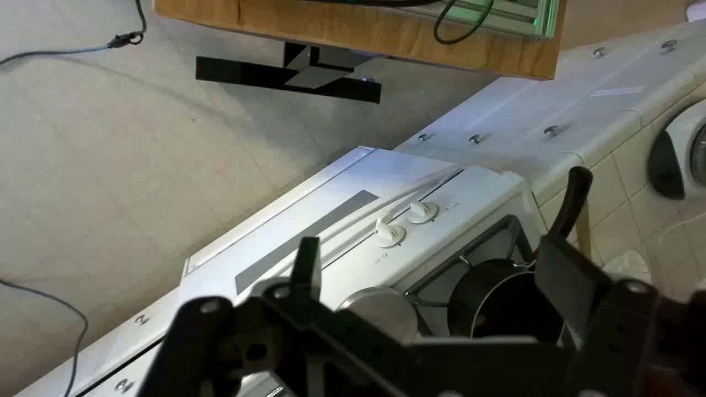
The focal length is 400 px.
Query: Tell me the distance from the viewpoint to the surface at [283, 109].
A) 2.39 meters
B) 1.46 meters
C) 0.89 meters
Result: B
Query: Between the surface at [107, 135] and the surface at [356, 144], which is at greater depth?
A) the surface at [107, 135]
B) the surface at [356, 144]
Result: B
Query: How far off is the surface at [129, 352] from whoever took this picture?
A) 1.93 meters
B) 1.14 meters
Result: B
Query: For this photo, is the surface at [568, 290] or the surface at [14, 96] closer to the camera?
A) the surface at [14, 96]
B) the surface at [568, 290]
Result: B
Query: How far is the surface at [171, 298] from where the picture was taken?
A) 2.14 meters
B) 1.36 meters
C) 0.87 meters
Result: B
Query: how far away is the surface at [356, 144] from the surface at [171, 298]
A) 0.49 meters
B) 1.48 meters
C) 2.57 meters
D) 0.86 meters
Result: D
